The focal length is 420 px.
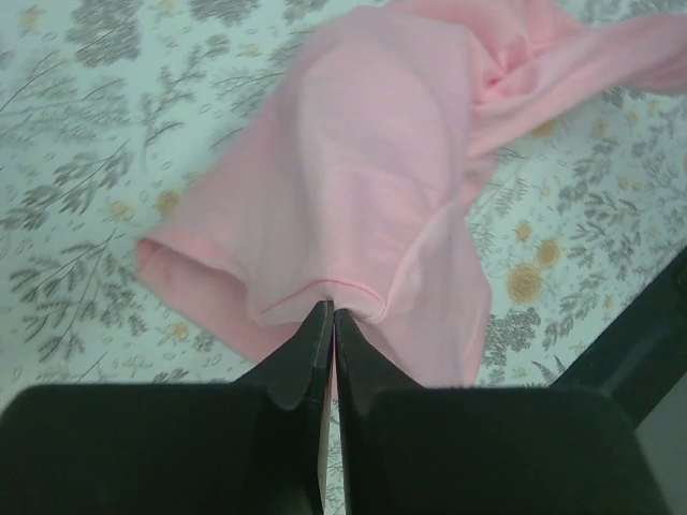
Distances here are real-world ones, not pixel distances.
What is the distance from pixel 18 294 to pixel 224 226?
0.18 m

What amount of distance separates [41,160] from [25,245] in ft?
0.22

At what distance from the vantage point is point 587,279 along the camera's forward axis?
1.464 ft

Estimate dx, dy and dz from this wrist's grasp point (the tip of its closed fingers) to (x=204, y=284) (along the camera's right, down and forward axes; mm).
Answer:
(-90, -2, 144)

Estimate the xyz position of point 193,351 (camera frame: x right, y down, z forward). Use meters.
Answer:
(-0.119, 0.076, 0.354)

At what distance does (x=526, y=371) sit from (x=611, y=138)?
262mm

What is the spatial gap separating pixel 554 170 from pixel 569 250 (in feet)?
0.28

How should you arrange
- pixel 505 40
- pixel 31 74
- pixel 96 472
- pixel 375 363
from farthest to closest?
pixel 505 40
pixel 31 74
pixel 375 363
pixel 96 472

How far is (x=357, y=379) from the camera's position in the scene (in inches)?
3.18

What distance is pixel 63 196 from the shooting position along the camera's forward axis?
12.69 inches

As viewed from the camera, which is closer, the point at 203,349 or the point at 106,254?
the point at 106,254

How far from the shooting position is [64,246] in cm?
32.5

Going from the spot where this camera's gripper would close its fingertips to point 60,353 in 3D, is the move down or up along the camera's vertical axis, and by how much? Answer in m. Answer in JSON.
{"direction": "down", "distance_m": 0.055}

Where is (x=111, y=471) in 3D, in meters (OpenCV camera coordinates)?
(-0.016, 0.015, 0.030)

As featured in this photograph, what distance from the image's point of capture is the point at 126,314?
0.34 metres

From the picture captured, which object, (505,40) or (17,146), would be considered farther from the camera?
(505,40)

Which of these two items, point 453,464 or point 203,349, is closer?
point 453,464

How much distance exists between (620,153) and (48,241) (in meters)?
0.55

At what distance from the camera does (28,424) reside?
0.104ft

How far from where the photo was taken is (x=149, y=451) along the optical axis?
0.100ft

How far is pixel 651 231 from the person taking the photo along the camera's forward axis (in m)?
0.46

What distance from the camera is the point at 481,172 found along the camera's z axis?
38.7cm

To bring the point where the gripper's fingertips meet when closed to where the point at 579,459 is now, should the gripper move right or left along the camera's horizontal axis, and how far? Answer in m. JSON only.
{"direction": "right", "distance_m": 0.019}

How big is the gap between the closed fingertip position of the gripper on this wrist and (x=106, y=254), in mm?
258

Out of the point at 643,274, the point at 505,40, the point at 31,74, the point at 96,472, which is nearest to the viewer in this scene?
the point at 96,472

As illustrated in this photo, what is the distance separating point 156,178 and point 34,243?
0.338 ft

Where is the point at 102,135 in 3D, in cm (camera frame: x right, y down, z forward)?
(-18.2, -9.8, 32.6)
